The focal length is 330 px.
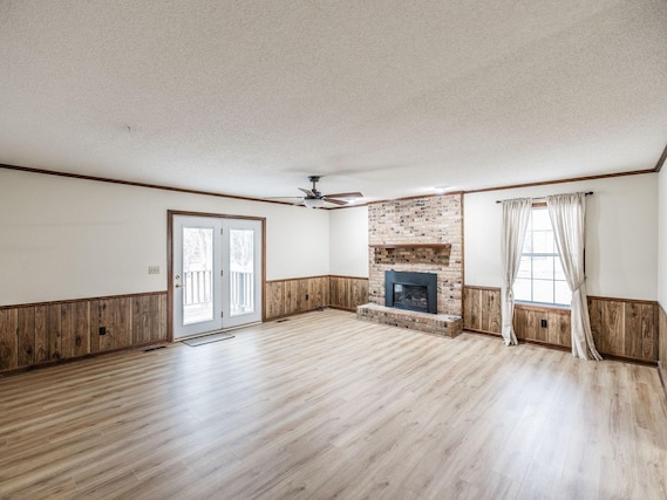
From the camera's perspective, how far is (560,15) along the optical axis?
1493 mm

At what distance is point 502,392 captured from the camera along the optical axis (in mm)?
3649

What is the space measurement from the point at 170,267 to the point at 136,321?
3.16ft

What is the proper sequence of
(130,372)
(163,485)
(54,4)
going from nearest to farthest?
1. (54,4)
2. (163,485)
3. (130,372)

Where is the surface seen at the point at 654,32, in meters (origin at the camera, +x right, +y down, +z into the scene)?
(1.51, -1.02, 1.63)

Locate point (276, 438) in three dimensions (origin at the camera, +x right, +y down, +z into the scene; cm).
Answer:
(-47, 154, 271)

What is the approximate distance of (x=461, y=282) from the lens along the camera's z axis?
20.1 feet

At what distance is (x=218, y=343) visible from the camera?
5.34 metres

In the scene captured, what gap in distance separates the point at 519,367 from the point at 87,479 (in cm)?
462

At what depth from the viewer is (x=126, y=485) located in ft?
7.01

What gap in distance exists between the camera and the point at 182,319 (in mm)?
5592

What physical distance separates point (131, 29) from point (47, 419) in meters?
3.36

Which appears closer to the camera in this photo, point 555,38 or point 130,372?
point 555,38

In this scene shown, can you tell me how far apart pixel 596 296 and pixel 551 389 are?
6.35 ft

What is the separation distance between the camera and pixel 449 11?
1.45 m

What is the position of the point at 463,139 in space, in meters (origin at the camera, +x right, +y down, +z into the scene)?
(1.21, -1.03, 3.19)

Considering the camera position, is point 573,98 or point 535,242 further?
point 535,242

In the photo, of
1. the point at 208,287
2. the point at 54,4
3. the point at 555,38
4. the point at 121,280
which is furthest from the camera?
the point at 208,287

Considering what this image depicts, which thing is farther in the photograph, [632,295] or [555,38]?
[632,295]

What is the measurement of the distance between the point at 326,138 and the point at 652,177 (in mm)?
4440

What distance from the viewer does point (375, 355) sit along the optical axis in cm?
480

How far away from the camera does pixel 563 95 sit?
2277mm

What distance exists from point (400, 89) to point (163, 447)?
10.2ft
